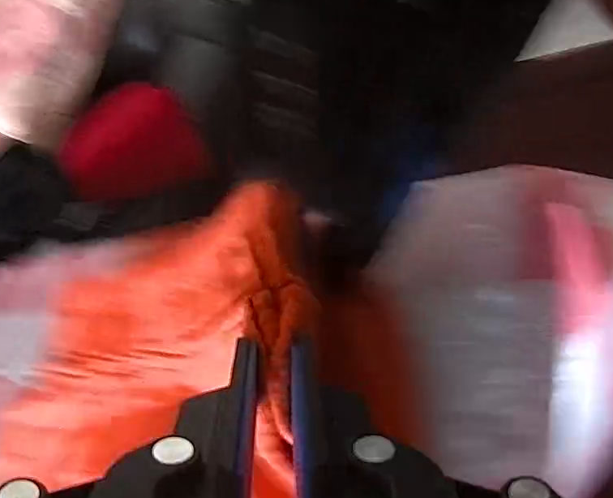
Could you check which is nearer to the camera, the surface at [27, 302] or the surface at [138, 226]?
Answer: the surface at [27, 302]
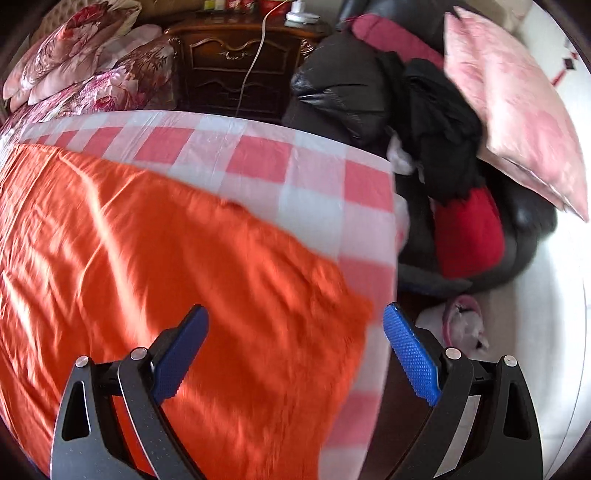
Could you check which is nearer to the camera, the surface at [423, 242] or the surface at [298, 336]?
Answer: the surface at [298, 336]
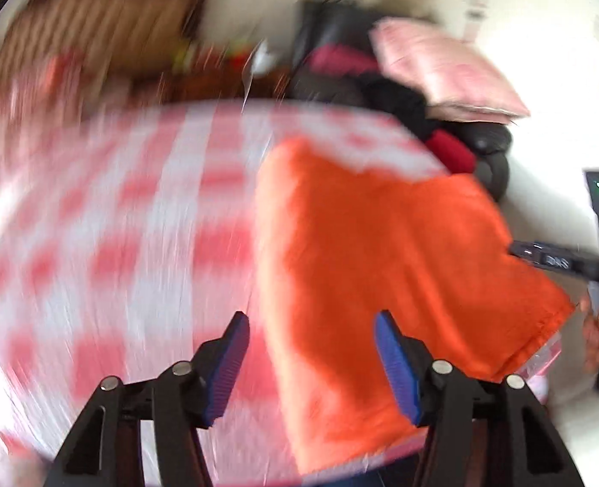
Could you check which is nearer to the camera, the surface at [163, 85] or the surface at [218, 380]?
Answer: the surface at [218, 380]
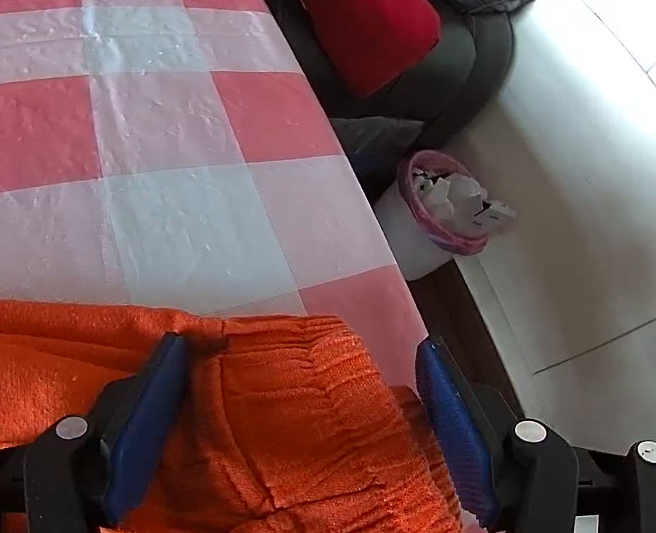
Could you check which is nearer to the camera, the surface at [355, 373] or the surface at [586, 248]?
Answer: the surface at [355, 373]
